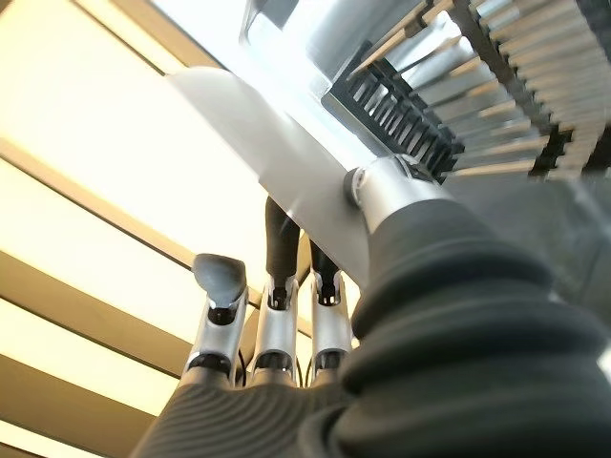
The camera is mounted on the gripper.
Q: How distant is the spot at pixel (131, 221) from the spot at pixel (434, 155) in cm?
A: 43.7
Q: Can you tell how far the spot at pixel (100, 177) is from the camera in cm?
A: 41.2
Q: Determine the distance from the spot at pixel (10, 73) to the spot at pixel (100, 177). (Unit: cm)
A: 15.9
